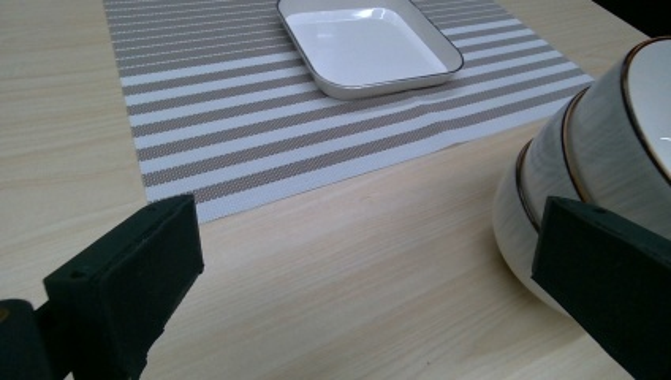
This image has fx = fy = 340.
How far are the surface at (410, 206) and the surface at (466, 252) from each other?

About 4.7 centimetres, straight-line.

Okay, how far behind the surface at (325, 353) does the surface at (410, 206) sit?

That's about 6.2 centimetres.

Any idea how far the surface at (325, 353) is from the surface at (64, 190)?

They're about 18.4 centimetres apart.

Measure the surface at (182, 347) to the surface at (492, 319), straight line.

Roughly 17.1 centimetres.

